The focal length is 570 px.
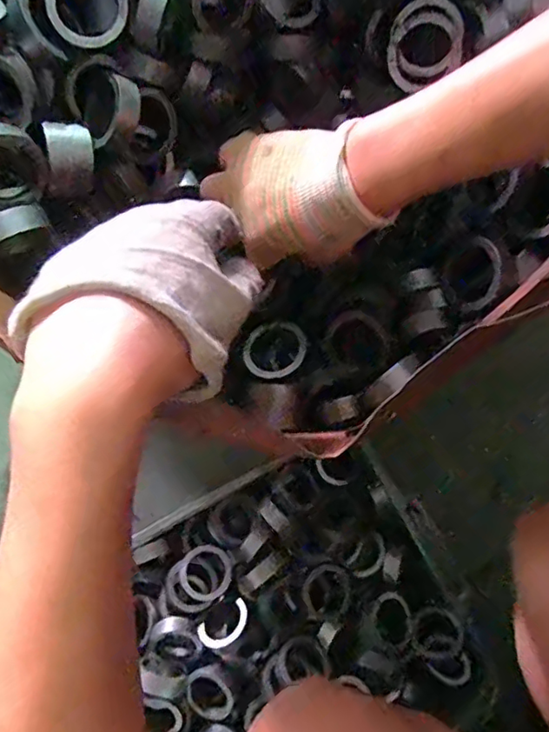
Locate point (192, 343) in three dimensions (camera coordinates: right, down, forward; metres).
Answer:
(-0.032, -0.009, 0.220)

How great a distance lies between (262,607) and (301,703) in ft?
0.825

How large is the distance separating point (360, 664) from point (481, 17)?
581 millimetres

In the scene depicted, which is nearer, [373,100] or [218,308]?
[218,308]

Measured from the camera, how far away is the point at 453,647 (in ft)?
1.859

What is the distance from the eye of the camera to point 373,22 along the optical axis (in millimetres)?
417

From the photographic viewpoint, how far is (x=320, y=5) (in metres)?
0.406

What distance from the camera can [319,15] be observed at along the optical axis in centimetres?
41.1

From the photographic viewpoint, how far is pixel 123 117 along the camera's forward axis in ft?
1.295

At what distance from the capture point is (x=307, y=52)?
1.402ft

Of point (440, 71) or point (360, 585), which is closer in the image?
point (440, 71)

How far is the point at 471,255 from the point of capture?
41.9 cm

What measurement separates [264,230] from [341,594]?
1.314 feet

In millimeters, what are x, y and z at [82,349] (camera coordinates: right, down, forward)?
(-69, -6, 204)

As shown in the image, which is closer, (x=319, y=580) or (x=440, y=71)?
(x=440, y=71)

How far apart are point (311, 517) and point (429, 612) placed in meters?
0.149

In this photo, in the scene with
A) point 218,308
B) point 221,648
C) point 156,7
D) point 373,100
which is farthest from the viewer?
point 221,648

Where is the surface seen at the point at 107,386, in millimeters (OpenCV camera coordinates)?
(-58, 7, 197)

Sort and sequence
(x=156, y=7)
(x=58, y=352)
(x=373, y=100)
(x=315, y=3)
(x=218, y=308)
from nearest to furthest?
(x=58, y=352), (x=218, y=308), (x=156, y=7), (x=315, y=3), (x=373, y=100)

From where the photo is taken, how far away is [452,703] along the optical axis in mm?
558

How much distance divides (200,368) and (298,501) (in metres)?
0.405

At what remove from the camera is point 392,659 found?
0.577m

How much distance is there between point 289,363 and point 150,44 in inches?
9.87
